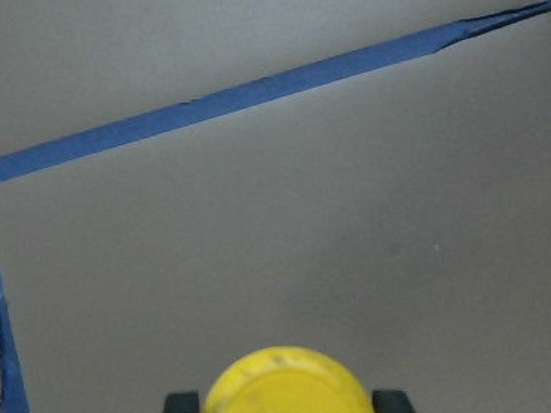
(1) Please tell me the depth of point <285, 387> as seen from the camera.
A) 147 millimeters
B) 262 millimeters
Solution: A)
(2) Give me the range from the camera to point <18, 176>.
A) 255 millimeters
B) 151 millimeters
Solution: A)
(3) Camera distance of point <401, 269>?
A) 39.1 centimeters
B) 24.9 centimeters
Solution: B)
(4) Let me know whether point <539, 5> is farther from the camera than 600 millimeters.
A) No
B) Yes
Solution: A)
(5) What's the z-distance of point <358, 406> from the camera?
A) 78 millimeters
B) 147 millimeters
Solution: B)
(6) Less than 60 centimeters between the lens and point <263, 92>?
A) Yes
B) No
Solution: A)
